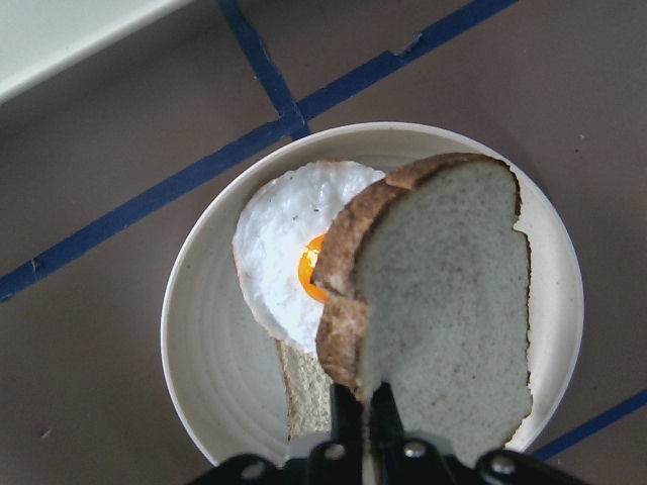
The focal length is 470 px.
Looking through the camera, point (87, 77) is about 20.5 cm away.
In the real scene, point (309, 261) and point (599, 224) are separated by 15.7 cm, point to point.
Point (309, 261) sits 20.1 cm from the camera.
